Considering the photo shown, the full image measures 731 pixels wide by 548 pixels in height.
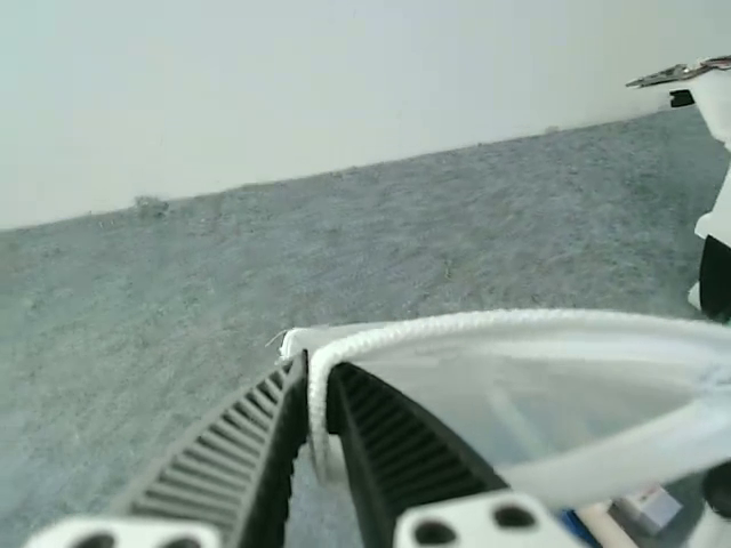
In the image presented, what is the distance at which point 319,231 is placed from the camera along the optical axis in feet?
1.432

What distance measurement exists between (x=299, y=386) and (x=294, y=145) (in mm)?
407

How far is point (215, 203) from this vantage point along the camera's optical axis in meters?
0.479

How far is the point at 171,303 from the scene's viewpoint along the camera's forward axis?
0.391 metres

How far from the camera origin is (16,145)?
0.508 m

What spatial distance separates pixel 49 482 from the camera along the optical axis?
29.0cm

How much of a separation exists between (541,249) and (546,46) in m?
0.196

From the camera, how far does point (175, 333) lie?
0.368 metres

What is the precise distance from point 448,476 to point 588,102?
0.500 meters

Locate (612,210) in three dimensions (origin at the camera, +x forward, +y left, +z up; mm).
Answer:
(409, -197, 53)

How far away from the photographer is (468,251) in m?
0.400

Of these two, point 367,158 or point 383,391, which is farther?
point 367,158

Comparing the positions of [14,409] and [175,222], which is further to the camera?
[175,222]

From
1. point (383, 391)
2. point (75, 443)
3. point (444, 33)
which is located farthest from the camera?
point (444, 33)

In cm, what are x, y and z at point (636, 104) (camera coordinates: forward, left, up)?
(50.2, -26.5, 16.9)

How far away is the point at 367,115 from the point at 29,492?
38.3cm

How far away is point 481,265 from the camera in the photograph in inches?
15.26

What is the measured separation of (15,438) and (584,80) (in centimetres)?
53.0

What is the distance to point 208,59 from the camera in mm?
457

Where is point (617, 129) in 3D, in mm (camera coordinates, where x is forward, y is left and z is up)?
(486, -239, 140)

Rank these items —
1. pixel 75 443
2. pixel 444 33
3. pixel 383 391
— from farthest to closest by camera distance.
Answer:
pixel 444 33
pixel 75 443
pixel 383 391

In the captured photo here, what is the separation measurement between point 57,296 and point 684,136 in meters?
0.553

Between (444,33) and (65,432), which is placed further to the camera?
(444,33)
